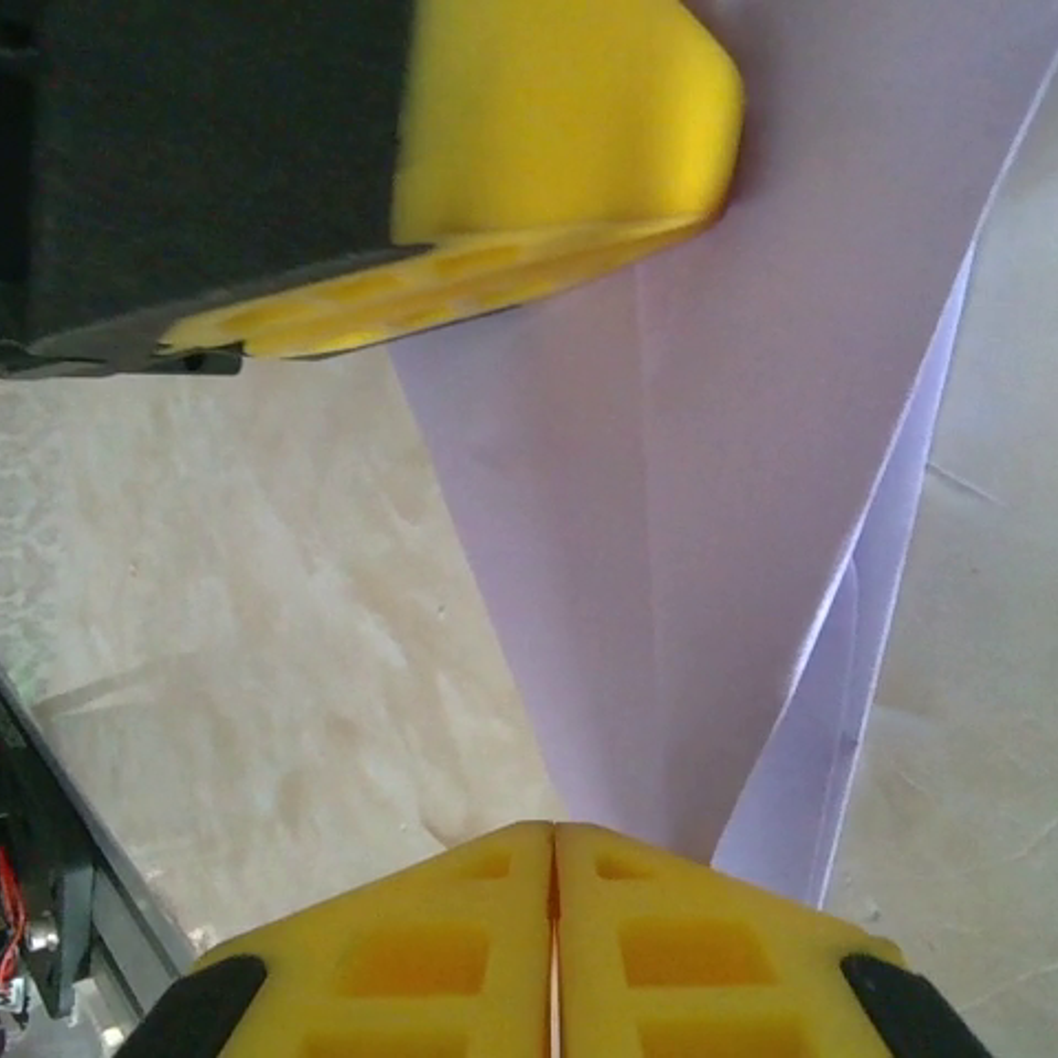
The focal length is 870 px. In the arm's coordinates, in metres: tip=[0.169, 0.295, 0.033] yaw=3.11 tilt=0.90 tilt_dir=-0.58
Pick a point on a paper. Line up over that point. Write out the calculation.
Paper: pixel (662, 441)
Going straight down, the gripper lands at: (696, 812)
Offset right in the picture ≈ -0.004 m
Offset up in the picture ≈ 0.047 m
Picture right, in the arm's axes = (cos(yaw), sin(yaw)) = (cos(3.11), sin(3.11)) = (-1.000, 0.032)
Picture up, in the arm's axes = (-sin(yaw), cos(yaw)) = (-0.032, -1.000)
Move = offset right × picture right + offset up × picture up = -0.004 × (-1.000, 0.032) + 0.047 × (-0.032, -1.000) = (0.002, -0.047) m
Target = tip + move = (0.169, 0.295) + (0.002, -0.047) = (0.171, 0.248) m
Distance to move = √(0.002² + (-0.047)²) = 0.047 m
Lined up to begin with (within 0.02 m)? 0.047 ≥ 0.02, so no
